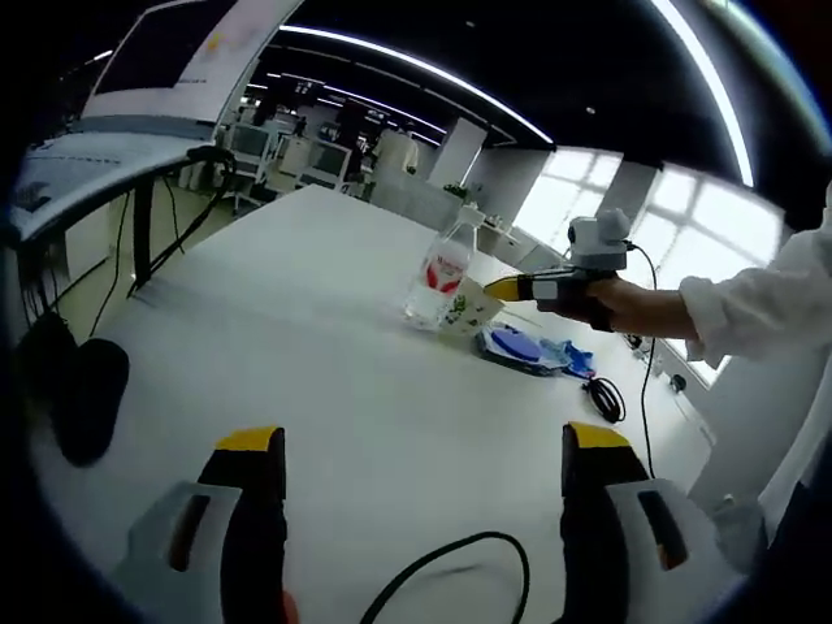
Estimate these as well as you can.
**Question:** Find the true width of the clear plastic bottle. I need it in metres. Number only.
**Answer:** 0.054

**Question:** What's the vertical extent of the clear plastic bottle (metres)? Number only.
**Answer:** 0.160

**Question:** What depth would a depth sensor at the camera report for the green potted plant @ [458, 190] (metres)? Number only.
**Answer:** 3.618

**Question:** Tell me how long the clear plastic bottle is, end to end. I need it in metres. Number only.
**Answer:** 0.173

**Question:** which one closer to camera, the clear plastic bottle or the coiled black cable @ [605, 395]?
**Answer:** clear plastic bottle

